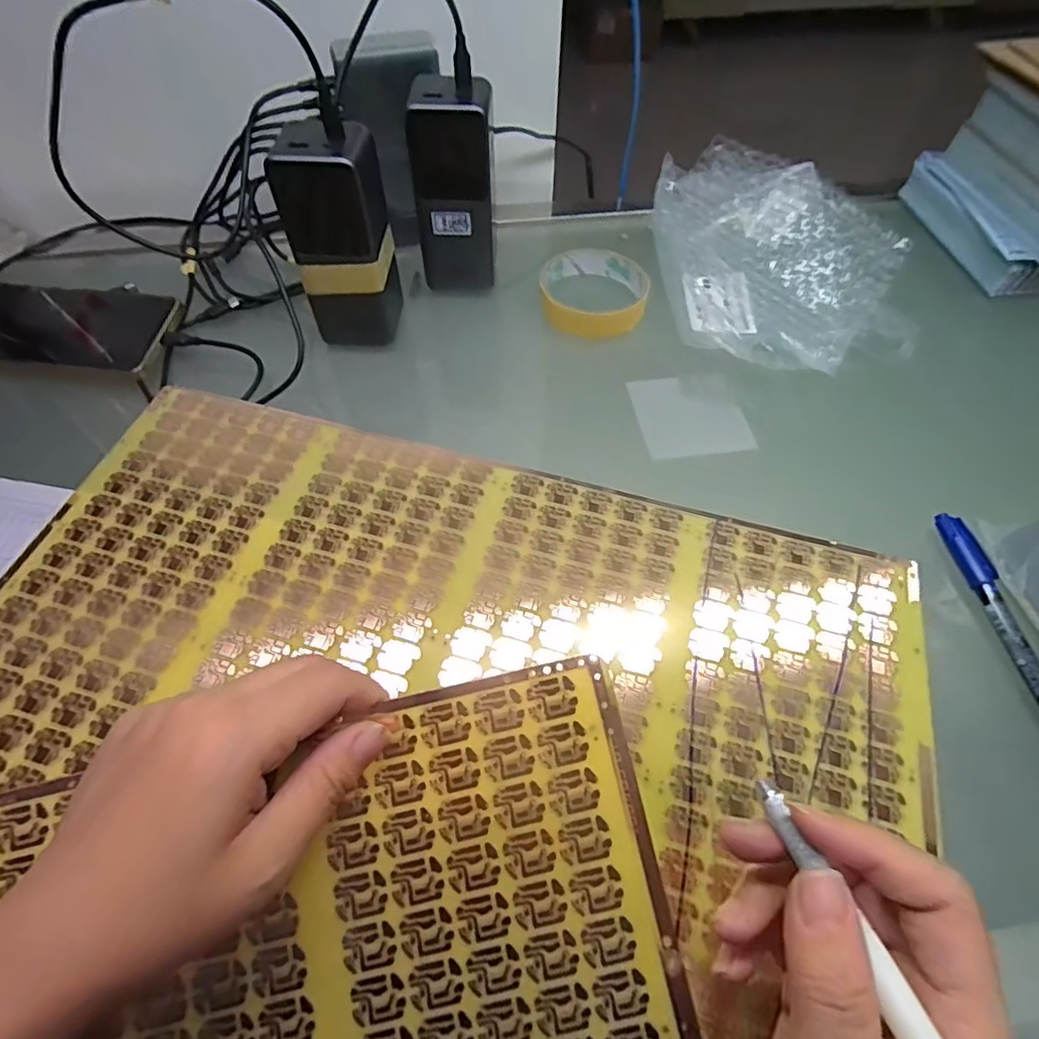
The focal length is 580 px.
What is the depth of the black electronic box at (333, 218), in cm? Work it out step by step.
Edges: (313, 117), (356, 346)
Physical size ≈ 15.3 cm
Size in the image = √((356 - 313)² + (346 - 117)²) = 233 px
Distance = focal length · physical size / size in the image = 580 · 15.3 / 233 = 38.1 cm
